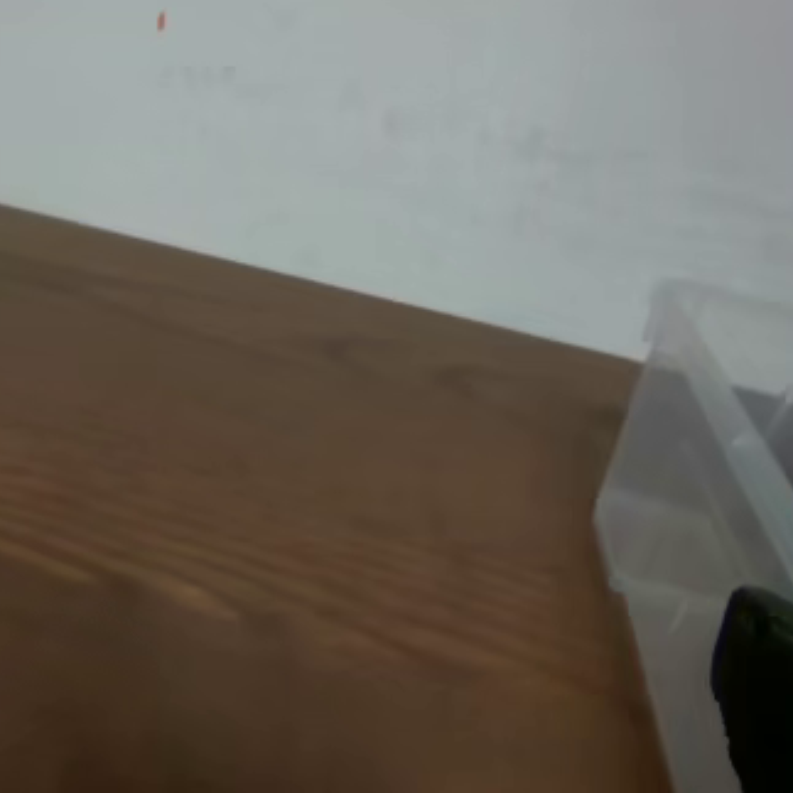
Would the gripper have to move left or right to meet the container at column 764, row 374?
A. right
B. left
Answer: A
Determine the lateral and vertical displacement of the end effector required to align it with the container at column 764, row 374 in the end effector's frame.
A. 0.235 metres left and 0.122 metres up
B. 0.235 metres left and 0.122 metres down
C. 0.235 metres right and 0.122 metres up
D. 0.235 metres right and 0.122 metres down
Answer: D
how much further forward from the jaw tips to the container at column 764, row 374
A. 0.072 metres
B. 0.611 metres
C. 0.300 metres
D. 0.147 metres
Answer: C
